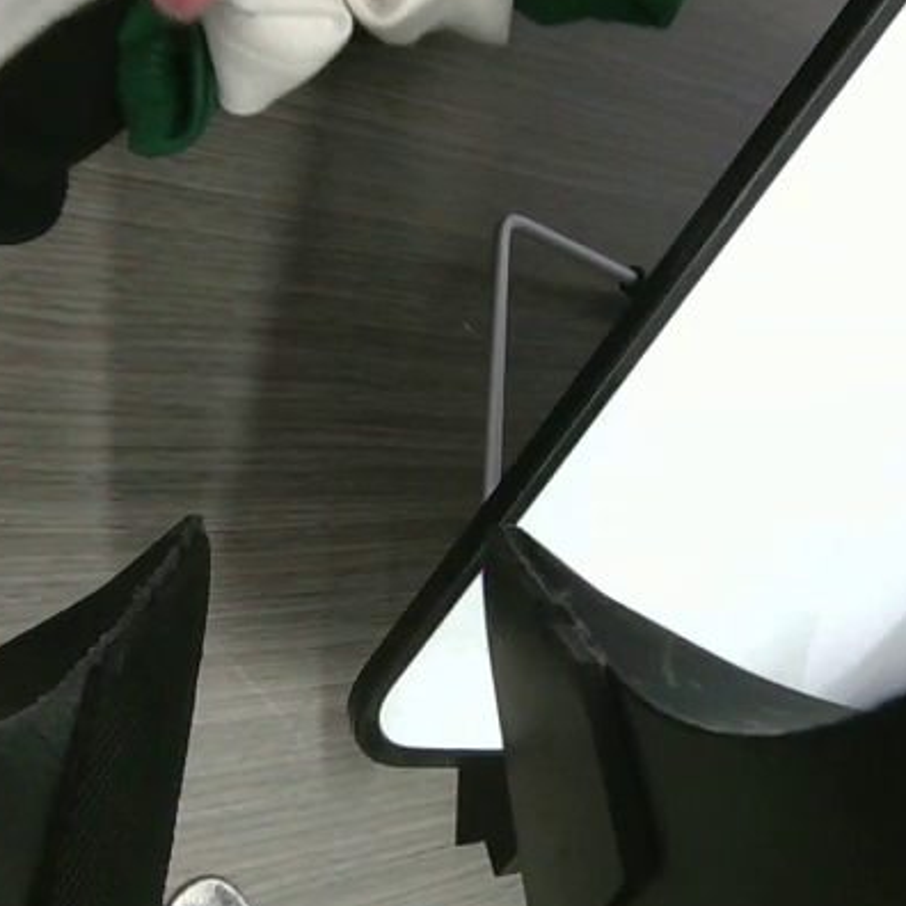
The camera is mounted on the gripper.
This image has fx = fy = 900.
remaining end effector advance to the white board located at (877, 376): 4.1 cm
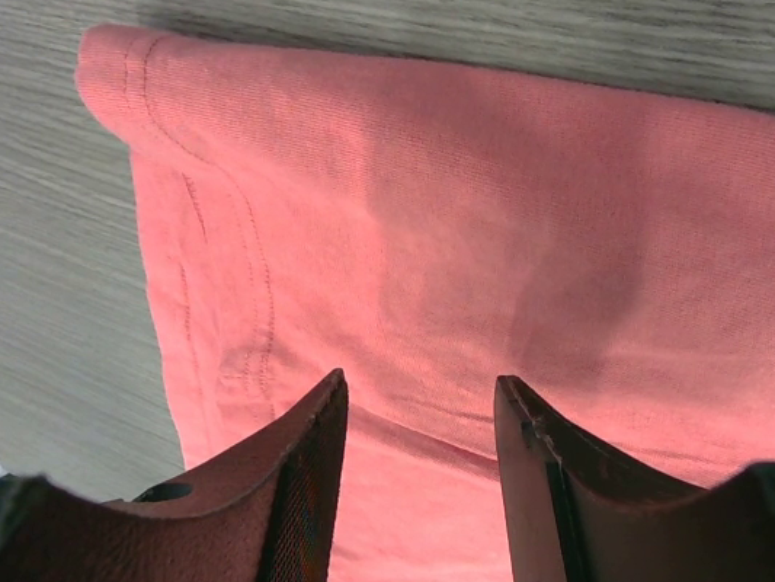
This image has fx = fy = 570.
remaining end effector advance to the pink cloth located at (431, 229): 3.0 cm
